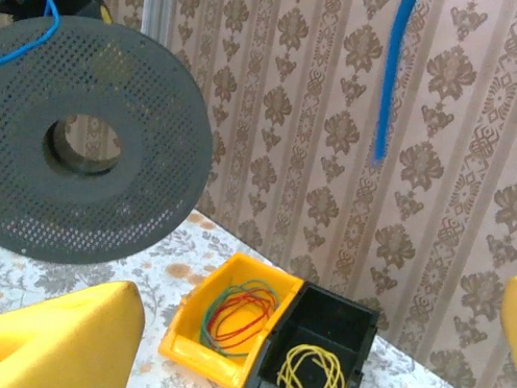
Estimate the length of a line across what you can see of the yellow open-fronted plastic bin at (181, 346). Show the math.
Actual span ≈ 18.2 cm
Opposite edges: (196, 372), (260, 261)
Apparent span = √((260 − 196)² + (372 − 261)²) = 128 px
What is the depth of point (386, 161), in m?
0.618
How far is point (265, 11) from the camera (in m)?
0.724
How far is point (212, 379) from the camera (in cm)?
48.4
